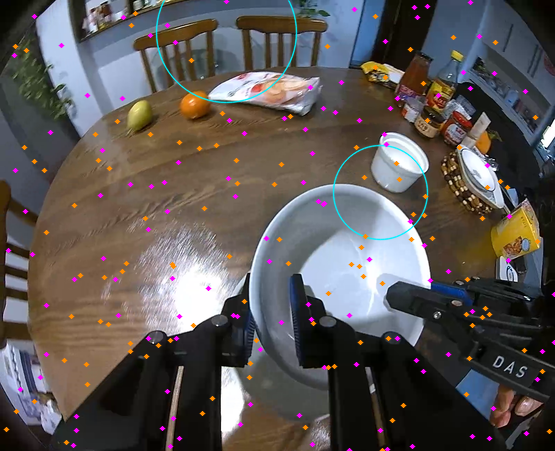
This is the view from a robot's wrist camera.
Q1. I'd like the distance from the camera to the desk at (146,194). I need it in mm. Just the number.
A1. 270

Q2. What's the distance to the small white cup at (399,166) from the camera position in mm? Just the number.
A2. 240

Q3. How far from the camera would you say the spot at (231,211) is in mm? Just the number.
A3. 263

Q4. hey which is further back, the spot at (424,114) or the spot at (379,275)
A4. spot at (424,114)

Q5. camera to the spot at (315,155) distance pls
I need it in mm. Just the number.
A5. 319

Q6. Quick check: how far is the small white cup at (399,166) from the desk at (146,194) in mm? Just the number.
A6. 358

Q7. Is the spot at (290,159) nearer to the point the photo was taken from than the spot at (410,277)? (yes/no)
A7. No.

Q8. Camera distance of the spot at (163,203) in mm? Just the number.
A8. 264

